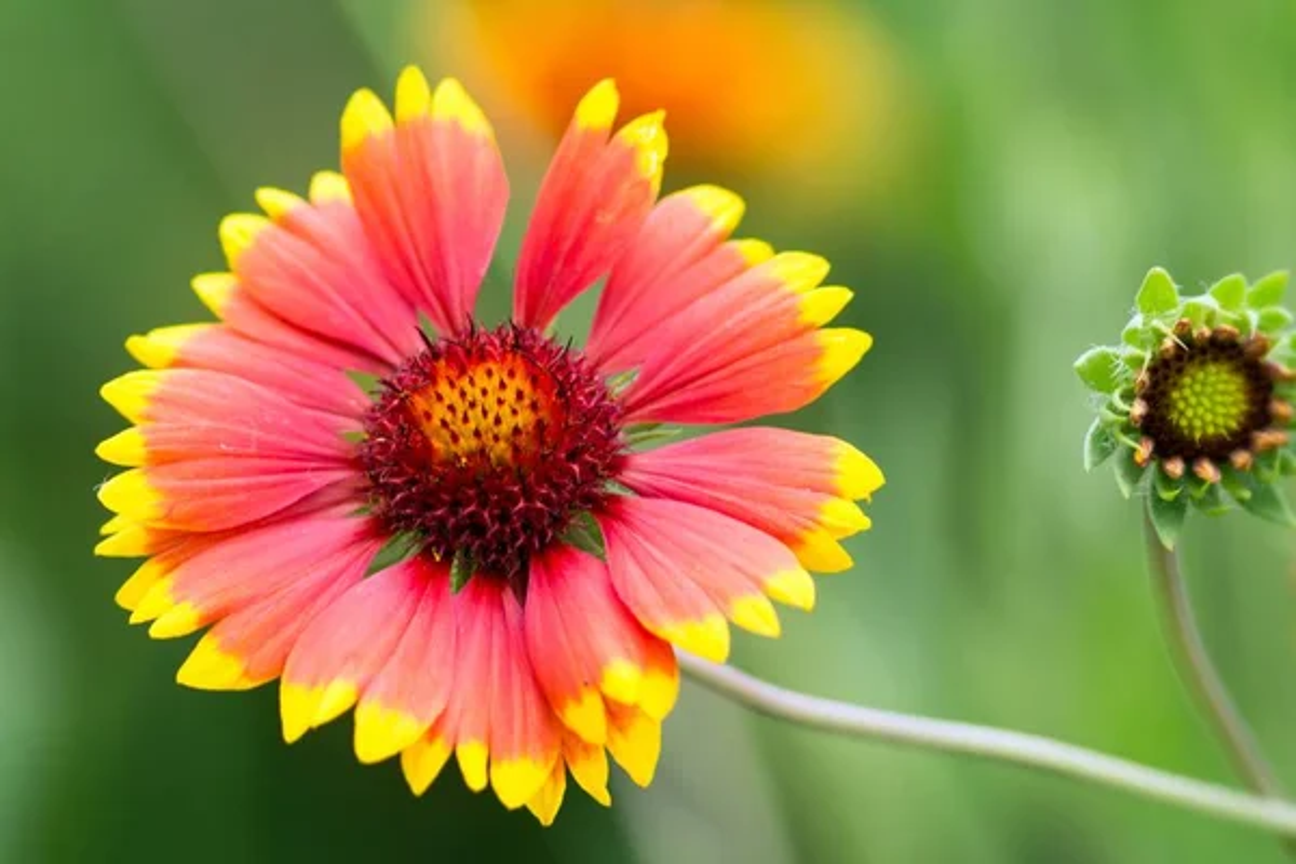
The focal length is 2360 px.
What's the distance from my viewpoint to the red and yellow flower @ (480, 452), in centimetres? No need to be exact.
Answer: About 20 centimetres
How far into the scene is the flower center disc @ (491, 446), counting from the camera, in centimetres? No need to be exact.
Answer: About 20 centimetres
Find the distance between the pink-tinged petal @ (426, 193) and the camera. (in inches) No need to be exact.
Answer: About 8 inches
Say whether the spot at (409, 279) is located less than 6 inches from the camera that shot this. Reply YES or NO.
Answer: NO
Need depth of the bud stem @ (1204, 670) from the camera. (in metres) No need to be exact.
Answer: About 0.18 metres
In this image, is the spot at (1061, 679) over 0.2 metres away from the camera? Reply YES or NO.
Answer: YES
